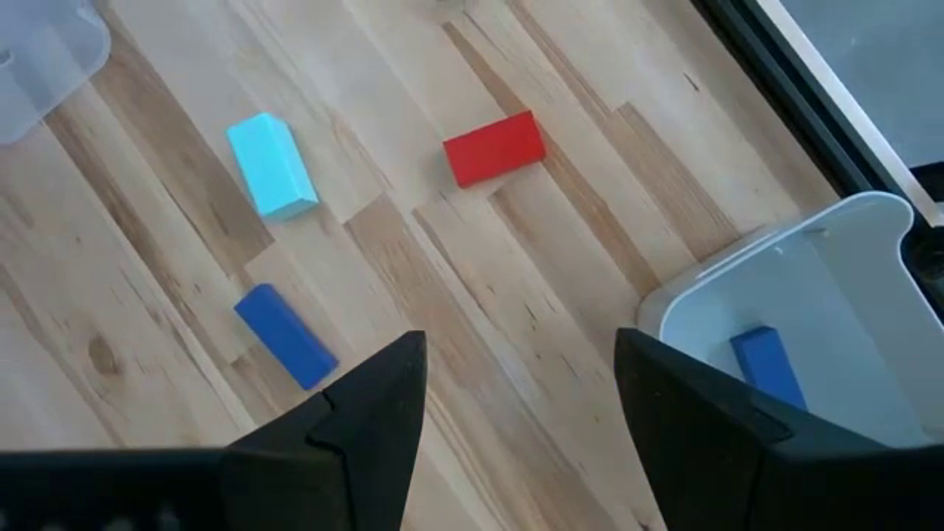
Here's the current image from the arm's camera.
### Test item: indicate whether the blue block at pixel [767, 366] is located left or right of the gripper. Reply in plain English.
Right, judging by the image.

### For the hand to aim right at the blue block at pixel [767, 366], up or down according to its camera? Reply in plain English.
Down, in the camera frame.

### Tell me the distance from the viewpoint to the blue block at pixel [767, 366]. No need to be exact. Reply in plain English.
Estimated at 299 millimeters.

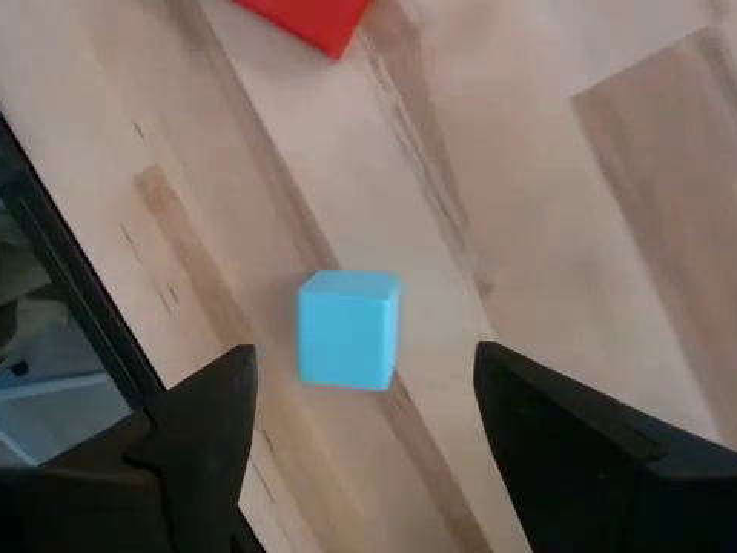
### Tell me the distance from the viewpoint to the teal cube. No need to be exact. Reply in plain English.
Estimated at 151 millimeters.

